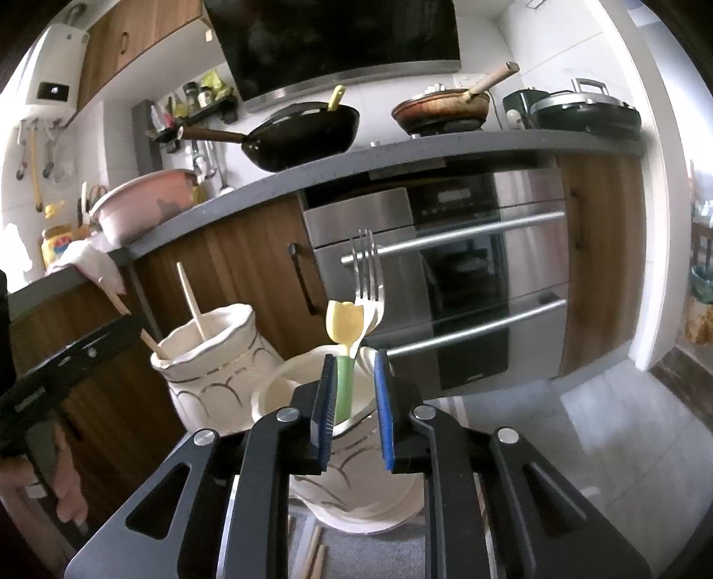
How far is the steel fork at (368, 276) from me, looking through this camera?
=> 17.1 centimetres
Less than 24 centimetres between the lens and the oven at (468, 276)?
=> No
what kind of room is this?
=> It's a kitchen with wood-look cabinets and a grey countertop.
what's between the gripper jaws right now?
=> A utensil with a green handle and a yellow head is between the jaws, though it's not clear if they're gripping it yet.
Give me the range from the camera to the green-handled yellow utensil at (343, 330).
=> 15.5 centimetres
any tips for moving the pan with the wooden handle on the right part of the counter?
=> Grip it by the wooden handle and keep it level in case there's something inside.
